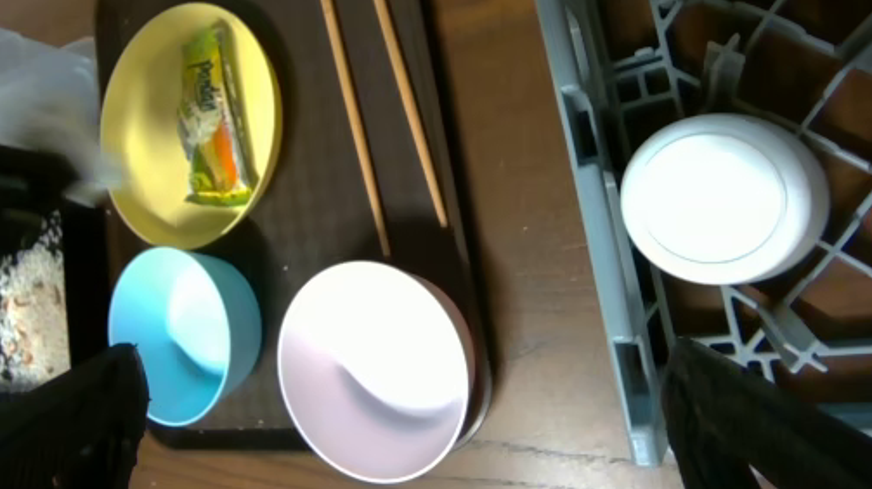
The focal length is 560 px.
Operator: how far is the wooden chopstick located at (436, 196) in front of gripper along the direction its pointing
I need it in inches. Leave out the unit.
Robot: 9.1
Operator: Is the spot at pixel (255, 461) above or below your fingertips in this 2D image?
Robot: below
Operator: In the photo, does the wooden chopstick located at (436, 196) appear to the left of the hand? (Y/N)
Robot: N
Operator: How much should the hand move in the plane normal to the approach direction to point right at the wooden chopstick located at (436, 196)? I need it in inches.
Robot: right: 0.9; down: 3.0
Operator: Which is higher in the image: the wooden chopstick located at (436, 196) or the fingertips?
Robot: the wooden chopstick located at (436, 196)
